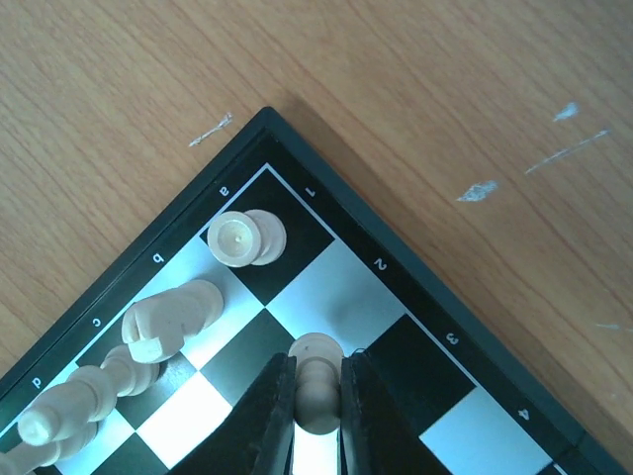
(1) Can you tell how far the surface at [571, 255] is from the camera? Measure in centimeters. Answer in JSON.
Solution: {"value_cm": 12.9}
(2) The surface at [516, 125] and the surface at [324, 386]: which one is nearer to the camera? Answer in JSON.
Solution: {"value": "surface at [324, 386]"}
(3) Calculate the distance from the surface at [119, 169] to the surface at [324, 386]. Measure in centimeters. Answer in JSON.
Solution: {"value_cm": 11.5}
(4) Which of the surface at [119, 169] or the surface at [49, 412] is the shorter distance from the camera? Answer in JSON.
Solution: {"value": "surface at [49, 412]"}
(5) Compute the norm of the vector from the surface at [571, 255] to the surface at [49, 412]. Measure in centimeters. Answer in JSON.
Solution: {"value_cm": 15.7}
(6) Looking at this photo, what's the depth of the surface at [596, 282]? Measure in centimeters. Answer in JSON.
Solution: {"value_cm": 12.9}
(7) How far does the surface at [516, 125] sit from the surface at [596, 282]? Measure in centimeters. Answer in JSON.
Solution: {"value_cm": 5.9}
